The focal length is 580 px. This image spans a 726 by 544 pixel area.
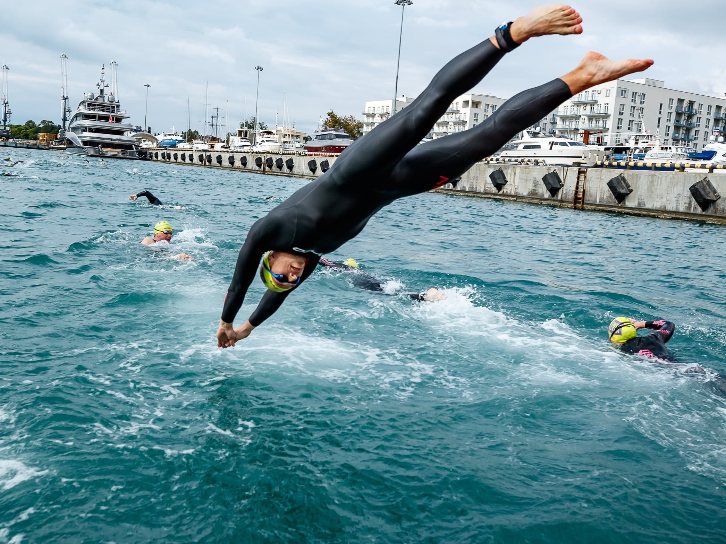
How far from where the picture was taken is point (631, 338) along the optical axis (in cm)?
880

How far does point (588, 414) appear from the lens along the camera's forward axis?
665 centimetres

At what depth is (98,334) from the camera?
7646 mm

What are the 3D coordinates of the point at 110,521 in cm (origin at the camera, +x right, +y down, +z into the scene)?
(-177, 175, 400)

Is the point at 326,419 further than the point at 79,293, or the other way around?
the point at 79,293

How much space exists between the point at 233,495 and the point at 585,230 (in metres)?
21.9

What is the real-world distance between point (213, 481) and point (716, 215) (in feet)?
95.2

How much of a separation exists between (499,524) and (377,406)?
6.81 feet

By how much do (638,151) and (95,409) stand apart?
5475cm

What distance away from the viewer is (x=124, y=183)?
117ft

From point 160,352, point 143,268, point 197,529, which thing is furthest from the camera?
point 143,268

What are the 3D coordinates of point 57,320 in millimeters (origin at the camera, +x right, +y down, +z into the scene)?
(-4356, 695, 7982)

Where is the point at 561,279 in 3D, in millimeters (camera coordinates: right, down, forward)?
(4501, 160, 13931)

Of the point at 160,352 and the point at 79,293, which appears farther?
the point at 79,293

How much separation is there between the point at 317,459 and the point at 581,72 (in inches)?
147

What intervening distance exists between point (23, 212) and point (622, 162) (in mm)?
33785

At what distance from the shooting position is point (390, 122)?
4.63m

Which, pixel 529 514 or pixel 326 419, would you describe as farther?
pixel 326 419

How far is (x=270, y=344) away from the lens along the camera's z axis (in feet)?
26.8

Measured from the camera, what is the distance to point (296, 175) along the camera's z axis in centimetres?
5580

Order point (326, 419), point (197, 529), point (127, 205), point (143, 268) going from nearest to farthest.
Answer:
point (197, 529)
point (326, 419)
point (143, 268)
point (127, 205)

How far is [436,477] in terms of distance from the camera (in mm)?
5046

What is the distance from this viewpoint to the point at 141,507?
4205 millimetres
